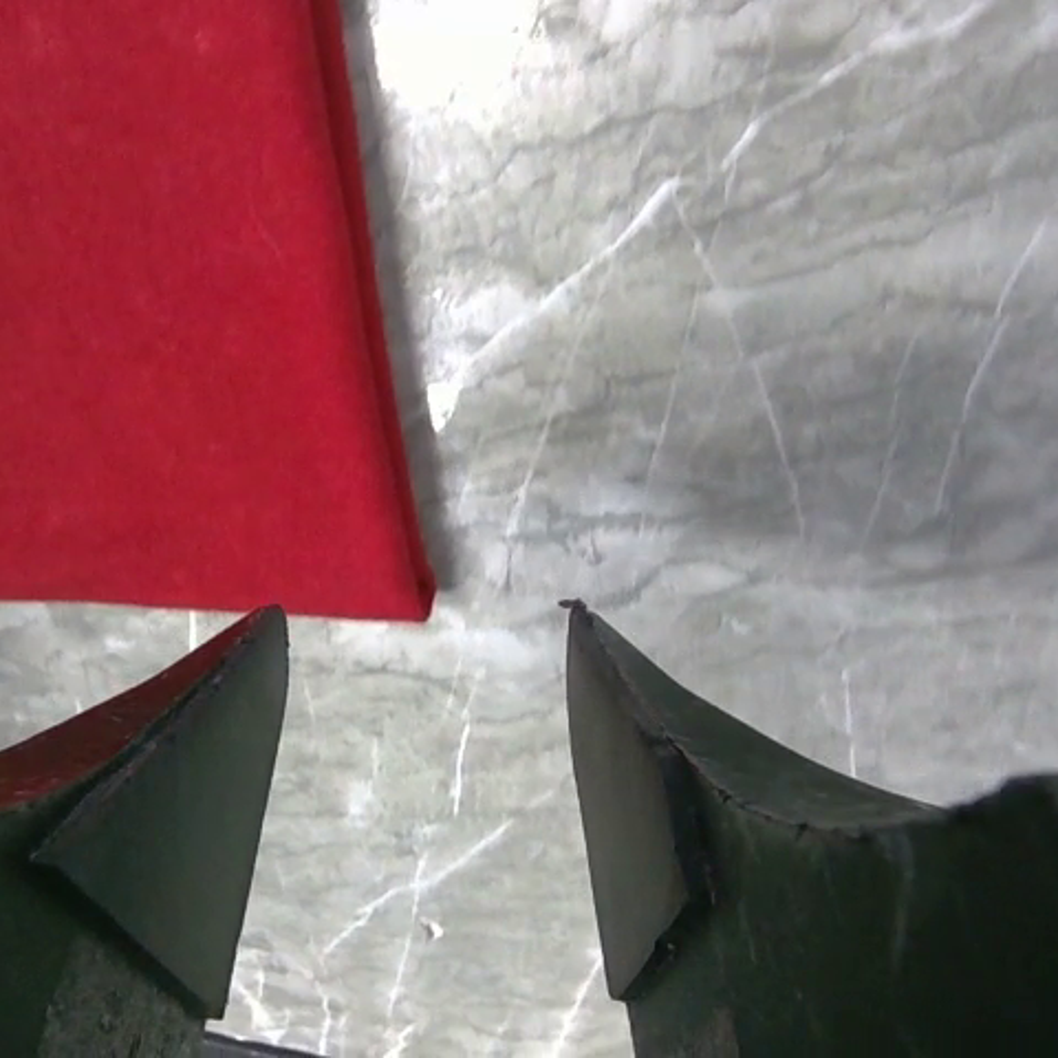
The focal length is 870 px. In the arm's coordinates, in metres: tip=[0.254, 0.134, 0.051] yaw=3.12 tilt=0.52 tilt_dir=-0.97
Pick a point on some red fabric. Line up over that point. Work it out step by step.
Red fabric: pixel (56, 318)
Going straight down, the gripper lands at: (495, 528)
Error right in the picture: about -0.094 m
Error up in the picture: about 0.042 m
Picture right, in the arm's axes = (cos(yaw), sin(yaw)) = (cos(3.12), sin(3.12)) = (-1.000, 0.022)
Picture up, in the arm's axes = (-sin(yaw), cos(yaw)) = (-0.022, -1.000)
Move = error right * picture right + error up * picture up = -0.094 * (-1.000, 0.022) + 0.042 * (-0.022, -1.000) = (0.093, -0.044) m
Goal = tip + move = (0.254, 0.134) + (0.093, -0.044) = (0.347, 0.090) m
Distance to move = sqrt(0.093^2 + (-0.044)^2) = 0.103 m
Lined up already (within 0.02 m)? 0.103 >= 0.02, so no
